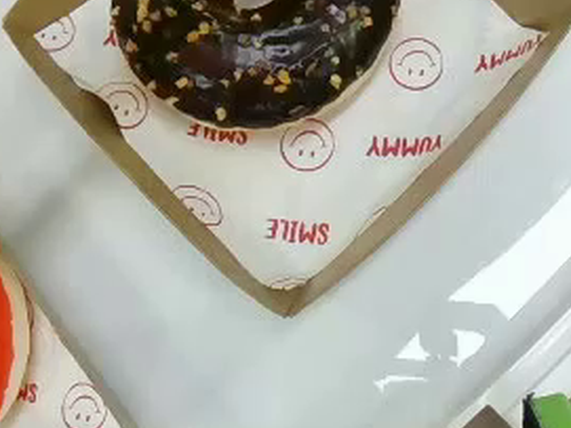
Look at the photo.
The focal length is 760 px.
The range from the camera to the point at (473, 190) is 0.241 metres.
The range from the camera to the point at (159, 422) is 0.233 metres.
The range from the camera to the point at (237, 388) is 0.233 metres.
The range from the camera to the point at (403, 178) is 0.242 metres.
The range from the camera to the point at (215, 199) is 0.241 metres.
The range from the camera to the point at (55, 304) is 0.242 metres.
